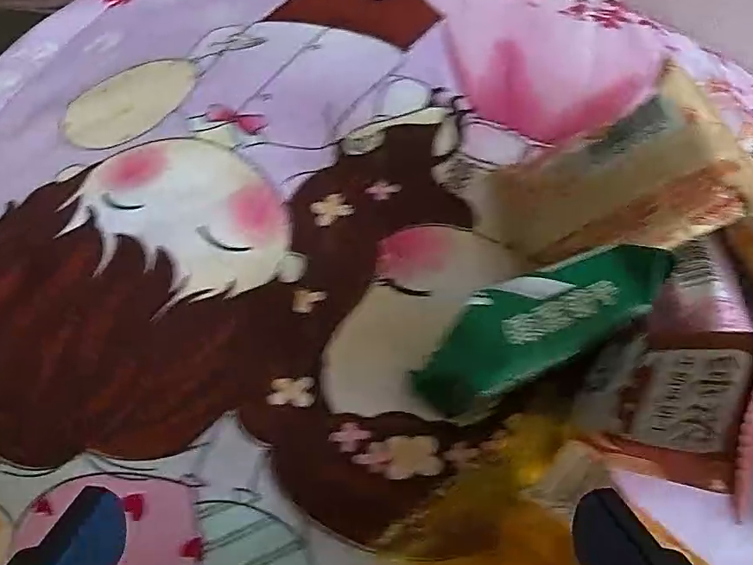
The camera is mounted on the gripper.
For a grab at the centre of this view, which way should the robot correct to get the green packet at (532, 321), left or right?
Right
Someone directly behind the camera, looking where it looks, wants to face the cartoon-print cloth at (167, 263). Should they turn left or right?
Left
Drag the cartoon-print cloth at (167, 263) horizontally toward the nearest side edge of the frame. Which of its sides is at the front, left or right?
Left
